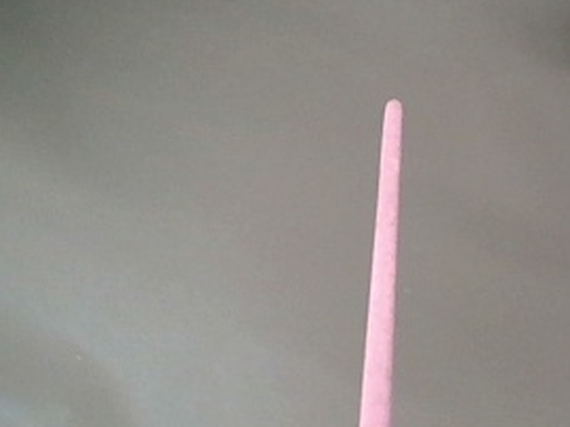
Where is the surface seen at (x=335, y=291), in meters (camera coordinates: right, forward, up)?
(0.034, 0.540, -0.052)

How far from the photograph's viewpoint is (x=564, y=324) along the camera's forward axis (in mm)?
495

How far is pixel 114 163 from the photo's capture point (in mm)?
550

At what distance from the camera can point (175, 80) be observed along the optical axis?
508 millimetres

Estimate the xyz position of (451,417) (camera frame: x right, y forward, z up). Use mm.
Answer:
(117, 557, -144)

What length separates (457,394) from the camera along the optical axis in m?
0.547

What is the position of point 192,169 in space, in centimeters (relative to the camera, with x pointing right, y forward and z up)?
(-5.6, 53.3, 2.7)

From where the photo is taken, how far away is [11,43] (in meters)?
0.534

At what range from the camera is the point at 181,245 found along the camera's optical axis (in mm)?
563

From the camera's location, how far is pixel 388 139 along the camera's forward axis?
0.266 m

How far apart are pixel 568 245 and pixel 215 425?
31.2cm

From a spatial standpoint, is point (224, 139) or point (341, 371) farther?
point (341, 371)

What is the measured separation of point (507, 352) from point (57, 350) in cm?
34.1

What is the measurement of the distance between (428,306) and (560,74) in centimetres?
17.4

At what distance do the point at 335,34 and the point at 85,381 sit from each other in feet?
1.148

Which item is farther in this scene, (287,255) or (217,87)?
(287,255)

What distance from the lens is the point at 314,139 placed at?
496mm

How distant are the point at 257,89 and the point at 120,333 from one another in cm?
22.9

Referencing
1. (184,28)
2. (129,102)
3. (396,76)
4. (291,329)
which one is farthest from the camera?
(291,329)

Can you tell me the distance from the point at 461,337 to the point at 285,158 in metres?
0.163

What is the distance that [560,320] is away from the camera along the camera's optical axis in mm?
495

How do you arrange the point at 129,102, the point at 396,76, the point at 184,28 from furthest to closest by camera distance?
the point at 129,102 → the point at 184,28 → the point at 396,76

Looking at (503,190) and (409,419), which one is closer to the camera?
(503,190)
